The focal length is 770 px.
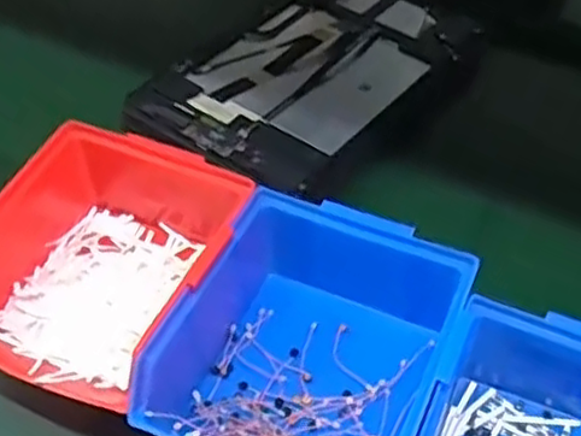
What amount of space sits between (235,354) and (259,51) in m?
0.258

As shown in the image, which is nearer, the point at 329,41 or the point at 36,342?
the point at 36,342

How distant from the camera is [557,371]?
39.0 cm

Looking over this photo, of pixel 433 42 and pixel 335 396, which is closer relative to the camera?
pixel 335 396

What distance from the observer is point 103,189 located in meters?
0.479

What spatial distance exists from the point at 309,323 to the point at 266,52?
0.235m

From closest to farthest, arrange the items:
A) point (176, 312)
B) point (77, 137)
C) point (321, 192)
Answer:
point (176, 312) < point (77, 137) < point (321, 192)

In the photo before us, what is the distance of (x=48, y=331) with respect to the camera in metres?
0.394

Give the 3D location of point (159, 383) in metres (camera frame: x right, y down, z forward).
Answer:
(-0.060, 0.076, 0.349)

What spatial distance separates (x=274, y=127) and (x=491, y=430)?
239 millimetres

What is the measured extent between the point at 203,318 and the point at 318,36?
27.4cm

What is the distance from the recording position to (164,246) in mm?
451

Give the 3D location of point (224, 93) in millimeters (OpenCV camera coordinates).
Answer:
(-45, -86, 535)

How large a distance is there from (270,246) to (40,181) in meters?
0.128

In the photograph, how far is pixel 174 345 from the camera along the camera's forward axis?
0.353 meters

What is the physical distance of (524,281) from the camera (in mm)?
473

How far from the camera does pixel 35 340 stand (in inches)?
15.29

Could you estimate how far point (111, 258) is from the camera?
43.6cm

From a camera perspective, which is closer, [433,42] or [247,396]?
[247,396]

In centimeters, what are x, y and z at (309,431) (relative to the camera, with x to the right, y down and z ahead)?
(0.9, 10.5, 37.2)

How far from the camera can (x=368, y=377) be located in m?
0.391

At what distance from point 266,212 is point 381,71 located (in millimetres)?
203

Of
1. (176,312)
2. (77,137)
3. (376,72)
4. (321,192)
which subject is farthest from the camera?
(376,72)
